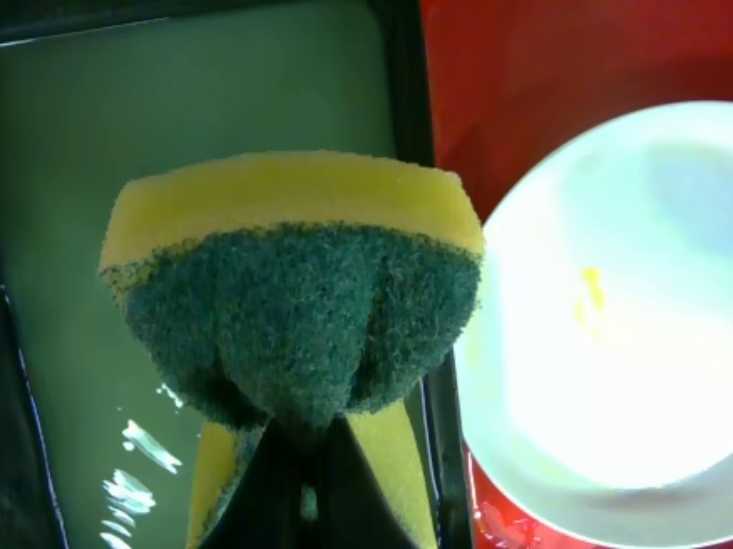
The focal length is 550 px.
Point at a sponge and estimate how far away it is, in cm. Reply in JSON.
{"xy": [292, 258], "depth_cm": 7.1}
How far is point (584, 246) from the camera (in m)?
0.227
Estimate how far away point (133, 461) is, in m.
0.247
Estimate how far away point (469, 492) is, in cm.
21.6
